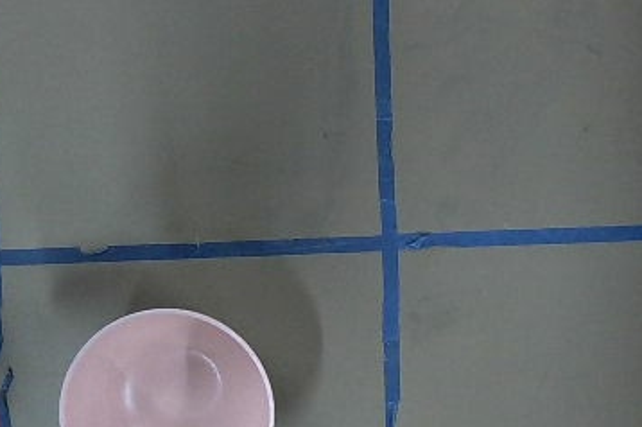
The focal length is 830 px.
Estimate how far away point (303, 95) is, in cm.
50.5
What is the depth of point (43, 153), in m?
0.503
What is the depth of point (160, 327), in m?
0.507
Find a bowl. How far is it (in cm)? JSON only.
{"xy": [164, 399], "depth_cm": 51.8}
